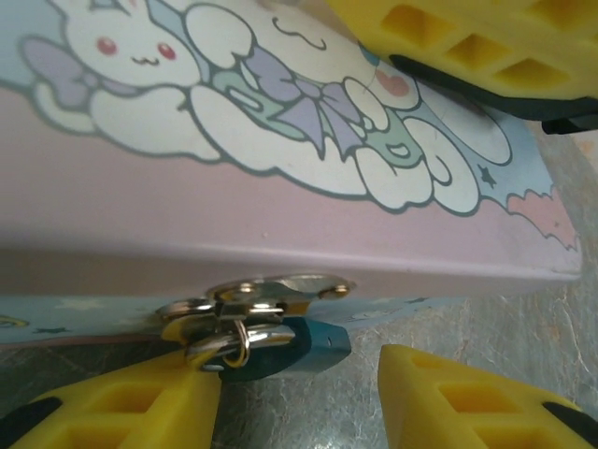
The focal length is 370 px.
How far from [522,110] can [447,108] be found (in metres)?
0.015

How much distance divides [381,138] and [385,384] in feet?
0.196

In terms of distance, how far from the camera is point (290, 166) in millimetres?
46

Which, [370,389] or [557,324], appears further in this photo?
[557,324]

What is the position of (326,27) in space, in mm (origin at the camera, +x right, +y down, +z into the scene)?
(6, -35, 65)

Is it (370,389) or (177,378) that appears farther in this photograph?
(370,389)

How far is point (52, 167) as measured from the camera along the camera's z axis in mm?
31

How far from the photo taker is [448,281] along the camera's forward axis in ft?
0.211

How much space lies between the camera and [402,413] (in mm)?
75

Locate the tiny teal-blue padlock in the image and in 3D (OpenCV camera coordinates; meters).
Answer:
[304,349], at (0.002, 0.025, 0.073)

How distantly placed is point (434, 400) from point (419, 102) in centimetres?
5.7

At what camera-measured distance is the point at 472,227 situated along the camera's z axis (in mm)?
67

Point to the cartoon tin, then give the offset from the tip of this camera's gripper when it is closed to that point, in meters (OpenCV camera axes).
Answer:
(281, 215), offset (-0.003, -0.036, -0.051)

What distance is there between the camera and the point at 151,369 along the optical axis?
0.075 metres

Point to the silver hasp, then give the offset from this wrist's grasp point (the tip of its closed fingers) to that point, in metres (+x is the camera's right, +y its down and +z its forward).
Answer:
[253, 301], offset (-0.007, -0.023, -0.038)

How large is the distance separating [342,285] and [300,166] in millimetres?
19

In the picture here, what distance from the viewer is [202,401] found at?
0.078m

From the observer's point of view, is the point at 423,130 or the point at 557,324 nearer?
the point at 423,130

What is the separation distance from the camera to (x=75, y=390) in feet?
0.220

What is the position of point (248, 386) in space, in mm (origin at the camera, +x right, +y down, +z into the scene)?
(-14, 47, 107)
